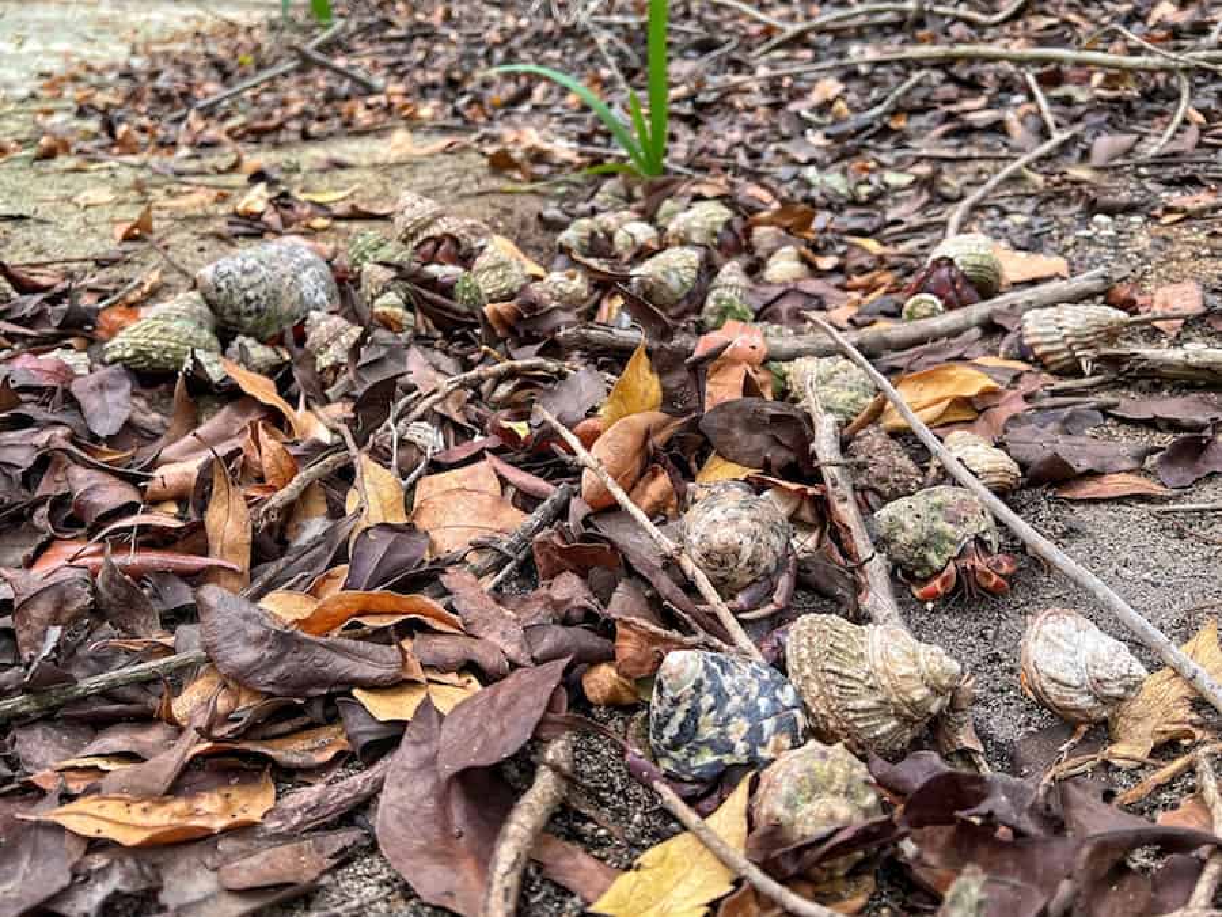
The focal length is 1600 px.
Roughly how far is the hermit crab shell near (868, 681) from the long thin stick near (657, 537) in the actual scene, in meters?

It comes to 0.090 meters.

How far does the camera sit from the long thin stick near (657, 537), in meters?

Maybe 0.526 meters.

How wide must the gripper open to fit around the hermit crab shell near (868, 681), in meters?

Best guess: 0.037 meters.

wondering how long the curled dry leaf near (167, 814) is
Report lengths in meters.

That's around 0.068 meters.

